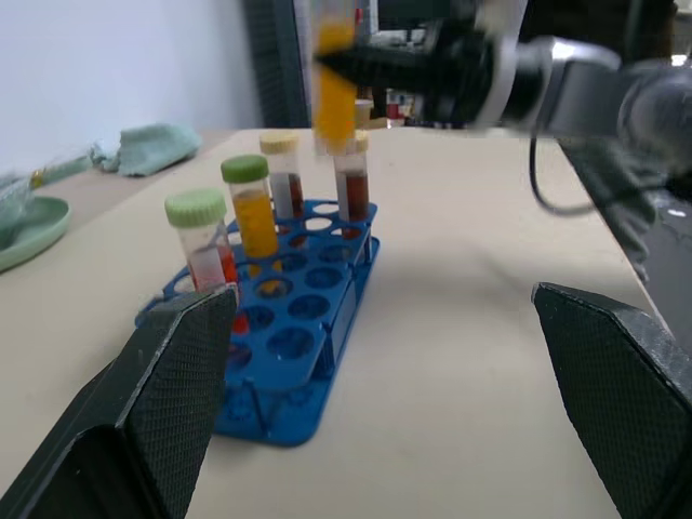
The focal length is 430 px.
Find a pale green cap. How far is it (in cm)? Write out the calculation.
Location: (198, 208)
Opposite edges: (167, 214), (225, 202)
Size in pixels = sqrt((225 - 167)**2 + (214 - 202)**2) = 59 px
Physical size ~ 3.3 cm
Distance from the camera = focal length * physical size / size in pixels = 430 * 3.3 / 59 = 24.1 cm
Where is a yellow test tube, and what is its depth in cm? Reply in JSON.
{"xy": [342, 27], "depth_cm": 24.9}
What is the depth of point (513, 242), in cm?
41.2
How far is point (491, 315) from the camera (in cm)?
32.2
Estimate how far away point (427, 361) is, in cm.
28.6
